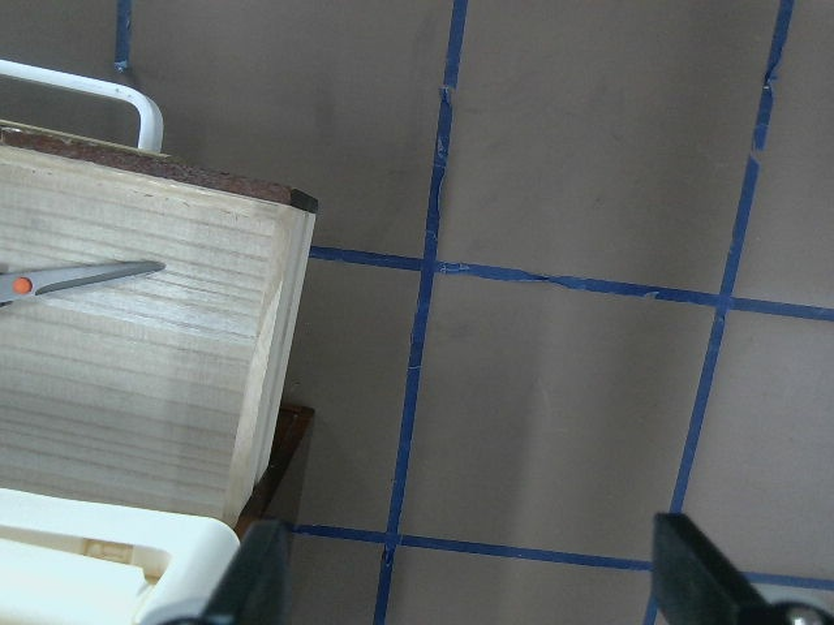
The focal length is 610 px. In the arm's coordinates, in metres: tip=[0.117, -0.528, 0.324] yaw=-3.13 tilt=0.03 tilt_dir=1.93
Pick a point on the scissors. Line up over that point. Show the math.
Scissors: at (21, 285)
Where the gripper would land: (434, 332)
Error right in the image ≈ -0.252 m
Error up in the image ≈ 0.054 m
Image right, in the arm's axes = (cos(yaw), sin(yaw)) = (cos(-3.13), sin(-3.13)) = (-1.000, -0.012)
Image up, in the arm's axes = (-sin(yaw), cos(yaw)) = (0.012, -1.000)
Move = error right × image right + error up × image up = -0.252 × (-1.000, -0.012) + 0.054 × (0.012, -1.000) = (0.253, -0.051) m
Target = tip + move = (0.117, -0.528) + (0.253, -0.051) = (0.370, -0.579) m
Length of the move = √(0.253² + (-0.051)²) = 0.258 m
Lined up to begin with (within 0.02 m)? 0.258 ≥ 0.02, so no
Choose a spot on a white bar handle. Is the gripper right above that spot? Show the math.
White bar handle: at (151, 126)
Where the gripper would land: (434, 332)
Error right in the image ≈ -0.150 m
Error up in the image ≈ 0.138 m
Image right, in the arm's axes = (cos(yaw), sin(yaw)) = (cos(-3.13), sin(-3.13)) = (-1.000, -0.012)
Image up, in the arm's axes = (-sin(yaw), cos(yaw)) = (0.012, -1.000)
Move = error right × image right + error up × image up = -0.150 × (-1.000, -0.012) + 0.138 × (0.012, -1.000) = (0.152, -0.136) m
Target = tip + move = (0.117, -0.528) + (0.152, -0.136) = (0.269, -0.664) m
Length of the move = √(0.152² + (-0.136)²) = 0.204 m
Lined up (within 0.02 m)? 0.204 ≥ 0.02, so no
